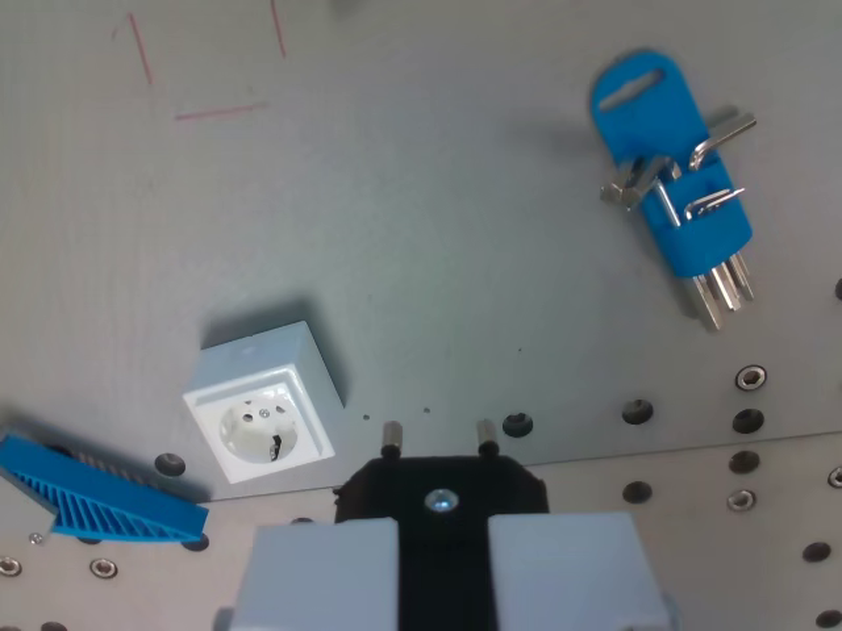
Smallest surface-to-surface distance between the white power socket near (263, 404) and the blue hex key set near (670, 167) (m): 0.168 m
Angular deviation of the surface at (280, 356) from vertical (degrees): 3°
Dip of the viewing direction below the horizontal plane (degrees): 62°
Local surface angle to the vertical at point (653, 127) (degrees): 82°
